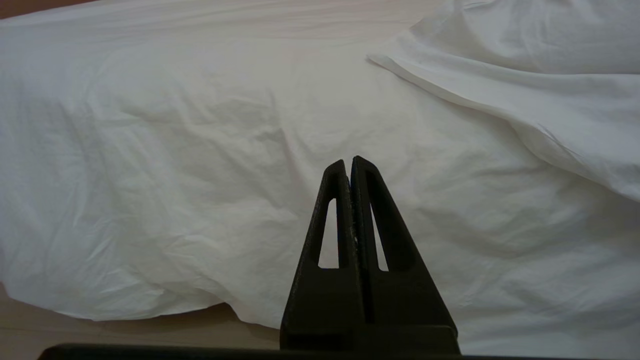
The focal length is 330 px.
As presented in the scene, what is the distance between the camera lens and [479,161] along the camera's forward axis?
402 mm

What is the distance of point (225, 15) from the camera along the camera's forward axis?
646mm

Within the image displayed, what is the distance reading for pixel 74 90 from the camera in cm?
46.2

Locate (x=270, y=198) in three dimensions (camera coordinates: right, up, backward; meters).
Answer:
(-0.070, -0.020, -0.453)

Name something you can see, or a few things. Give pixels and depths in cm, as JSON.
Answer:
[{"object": "duvet", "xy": [199, 150], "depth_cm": 44.6}]

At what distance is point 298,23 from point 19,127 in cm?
46.1

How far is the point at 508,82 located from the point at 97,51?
0.596 meters

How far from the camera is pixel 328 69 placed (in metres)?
0.447

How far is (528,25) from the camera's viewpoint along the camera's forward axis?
0.393 metres

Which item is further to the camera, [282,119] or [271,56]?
[271,56]

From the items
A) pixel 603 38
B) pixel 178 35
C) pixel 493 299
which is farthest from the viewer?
pixel 178 35

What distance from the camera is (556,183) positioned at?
0.396m

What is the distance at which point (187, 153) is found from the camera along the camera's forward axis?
1.475 ft

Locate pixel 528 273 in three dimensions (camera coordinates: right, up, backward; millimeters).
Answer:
(283, -123, -442)

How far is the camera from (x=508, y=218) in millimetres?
416

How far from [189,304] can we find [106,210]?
21.2 centimetres

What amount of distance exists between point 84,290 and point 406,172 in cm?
54.6

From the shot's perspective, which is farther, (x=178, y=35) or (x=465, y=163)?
(x=178, y=35)
